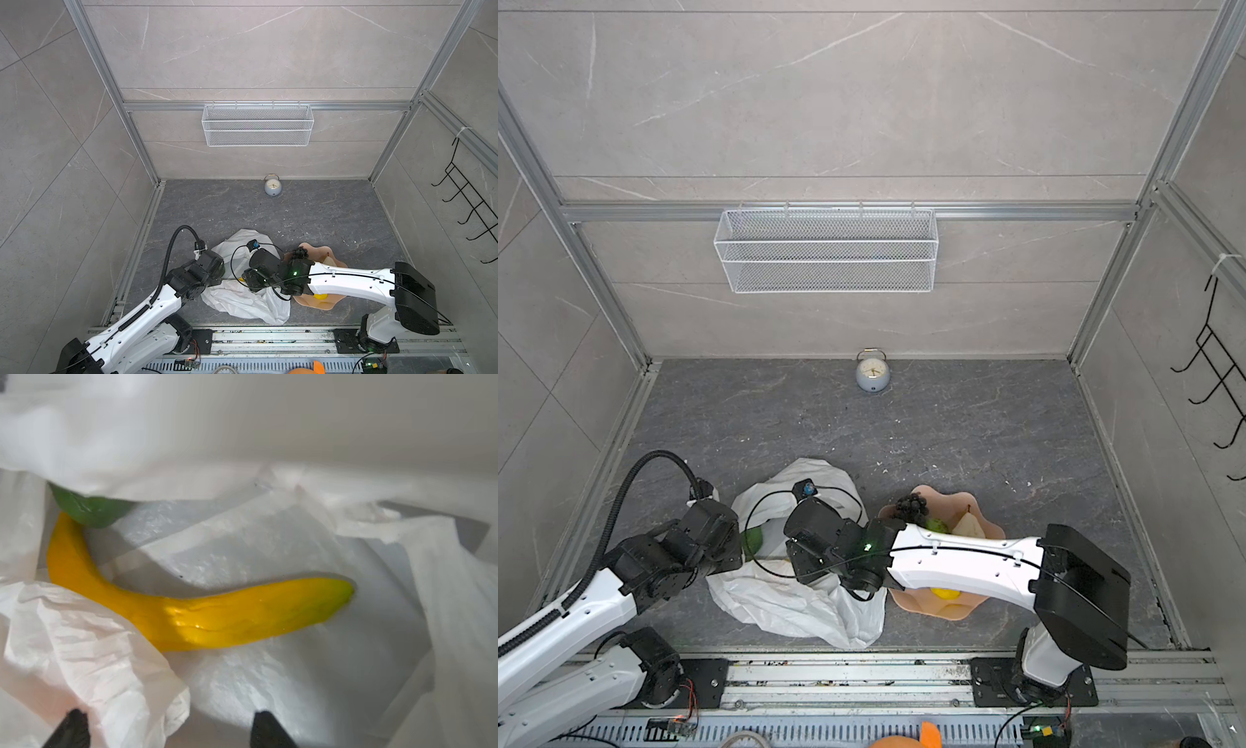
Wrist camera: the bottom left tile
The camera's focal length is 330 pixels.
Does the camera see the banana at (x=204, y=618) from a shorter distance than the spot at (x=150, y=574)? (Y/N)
Y

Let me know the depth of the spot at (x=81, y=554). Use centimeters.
Around 19.6 centimeters

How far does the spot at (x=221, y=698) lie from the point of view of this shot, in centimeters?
Around 19.8 centimeters

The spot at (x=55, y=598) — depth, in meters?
Around 0.152 meters

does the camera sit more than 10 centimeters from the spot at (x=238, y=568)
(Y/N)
Y

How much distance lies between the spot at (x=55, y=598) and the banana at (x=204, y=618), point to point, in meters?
Around 0.079 meters

